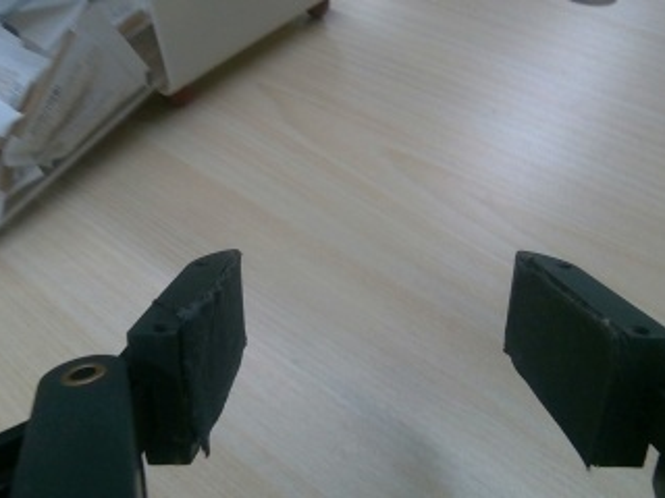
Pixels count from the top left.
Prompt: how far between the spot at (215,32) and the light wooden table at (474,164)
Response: ~14.0 cm

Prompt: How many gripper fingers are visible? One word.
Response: Two

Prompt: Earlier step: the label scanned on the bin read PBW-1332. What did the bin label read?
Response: PBW-1332

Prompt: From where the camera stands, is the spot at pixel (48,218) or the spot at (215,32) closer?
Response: The spot at pixel (48,218)

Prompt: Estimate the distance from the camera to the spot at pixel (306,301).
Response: ~17.0 cm

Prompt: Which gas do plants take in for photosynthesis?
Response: Carbon dioxide

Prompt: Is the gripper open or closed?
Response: It's open

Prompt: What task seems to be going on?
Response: Unclear; nothing is being handled yet

